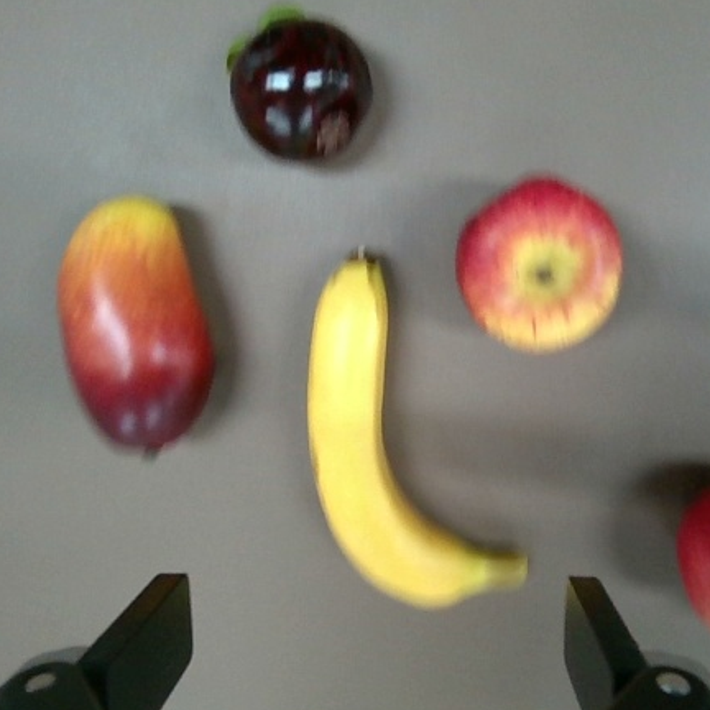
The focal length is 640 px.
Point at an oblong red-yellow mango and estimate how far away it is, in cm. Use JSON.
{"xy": [135, 321], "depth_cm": 28.3}
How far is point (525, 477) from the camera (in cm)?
34.4
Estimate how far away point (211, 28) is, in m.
0.302
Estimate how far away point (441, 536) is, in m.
0.338
